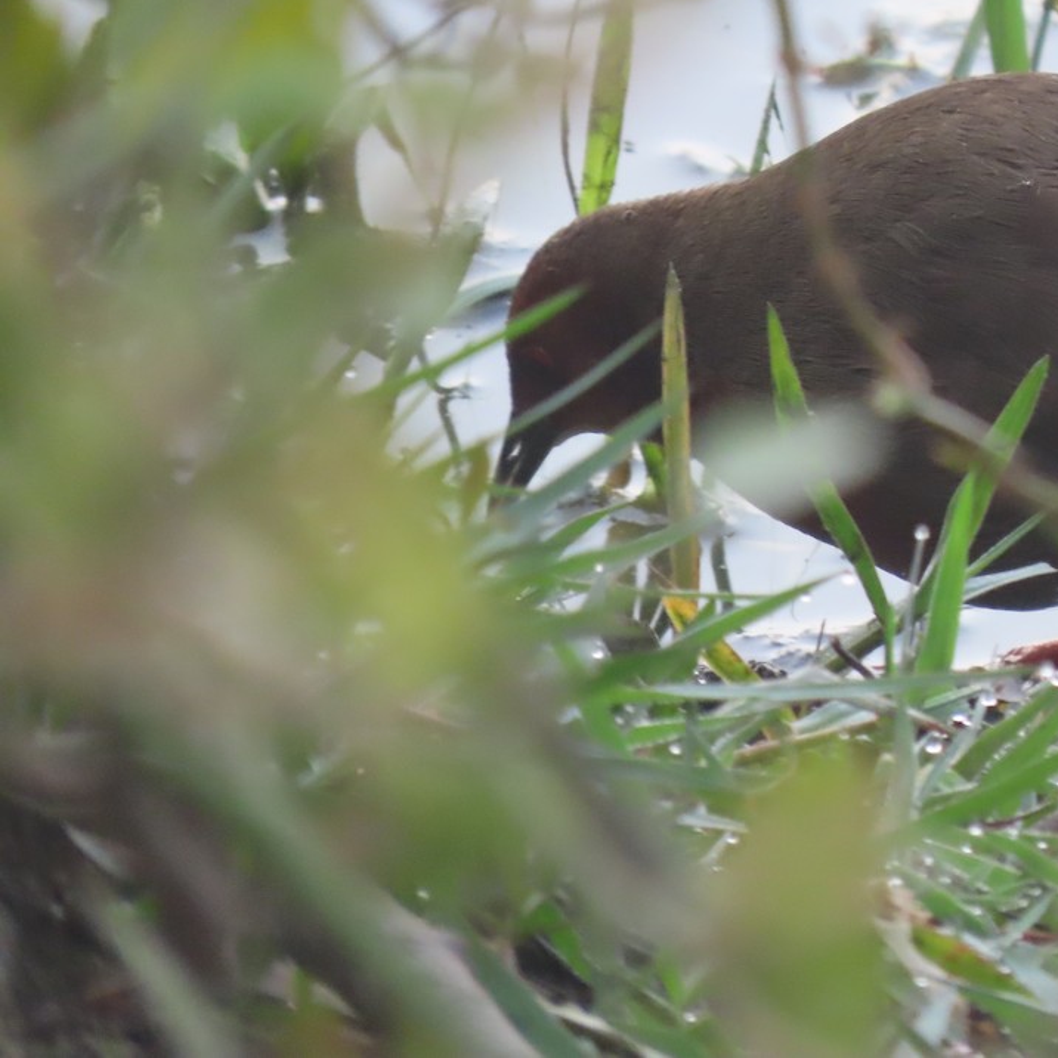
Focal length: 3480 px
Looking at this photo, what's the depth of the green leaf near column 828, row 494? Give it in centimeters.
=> 63.2 cm
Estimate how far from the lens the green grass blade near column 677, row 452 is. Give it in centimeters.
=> 64.8 cm
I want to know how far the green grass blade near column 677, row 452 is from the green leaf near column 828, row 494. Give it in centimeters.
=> 3.3 cm
